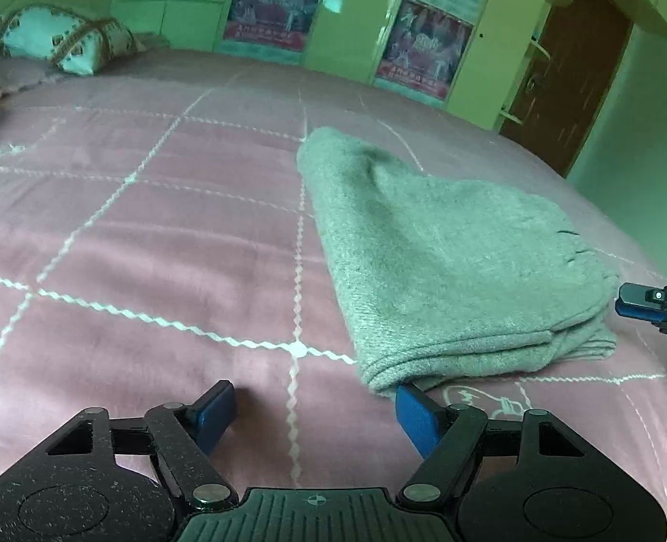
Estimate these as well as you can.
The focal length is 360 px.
Compute the norm of the vector from the grey pants at column 452, row 270 to the brown door at column 567, row 78. Use a full sentence.
Answer: The direct distance between the grey pants at column 452, row 270 and the brown door at column 567, row 78 works out to 110 in.
What's the camera depth reading for the pink bedspread at column 150, row 241? Use a full sentence.
Answer: From where the picture was taken, the pink bedspread at column 150, row 241 is about 8 in away.
Estimate how far from the lens the brown door at column 567, row 78 is. Use a full sentence.
Answer: In this image, the depth of the brown door at column 567, row 78 is roughly 77 in.
At what distance from the camera does the grey pants at column 452, row 270 appear? Use a full sentence.
Answer: By my estimate, the grey pants at column 452, row 270 are 10 in from the camera.
Guess how far the point at column 551, row 266 is from the lens. Use a full sentence.
Answer: The distance between the lens and the point at column 551, row 266 is 11 in.
